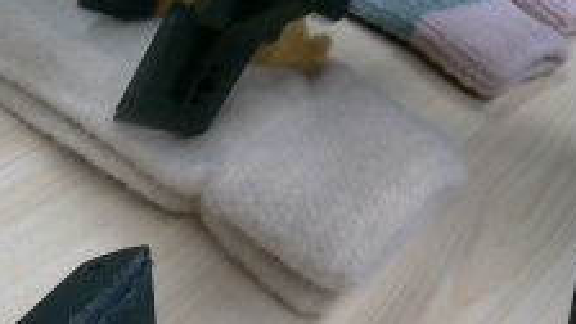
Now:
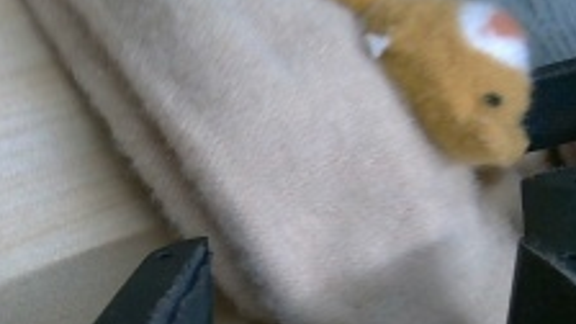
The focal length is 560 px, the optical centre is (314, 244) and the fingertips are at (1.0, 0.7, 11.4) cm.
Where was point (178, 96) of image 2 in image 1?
[72, 94]
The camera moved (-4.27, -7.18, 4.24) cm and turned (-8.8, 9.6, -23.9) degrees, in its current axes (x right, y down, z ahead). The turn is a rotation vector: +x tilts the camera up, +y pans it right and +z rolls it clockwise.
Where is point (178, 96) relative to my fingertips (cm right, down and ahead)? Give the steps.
In image 1: (72, 94)
Lens distortion: small
Corrected for the turn = (72, 94) rotated by (8.8, -9.6, 23.9) degrees = (48, -141)
Disparity in y = -141 - 96 = -237 px
Pixels from centre = -141 - 244 = -385 px
Depth = (focal length * move down - pixels from centre * move ahead) / disparity = (560 * (-7.18) - (-385) * 4.24) / (-237) = (-4020.8 - (-1632.4)) / (-237) = -2388.4 / (-237) = 10.1 cm
Right of the camera = (x - centre x) * depth / focal length = (178 - 314) * 10.1 / 560 = -2.5 cm
Down from the camera = (y - centre y) * depth / focal length = (96 - 244) * 10.1 / 560 = -2.7 cm
Offset = (right, down, depth) - fingertips = (-2.5, -2.7, 10.1) - (1.0, 0.7, 11.4) = (-3.5, -3.4, -1.3) cm
Would the fingertips close on that exact spot? no
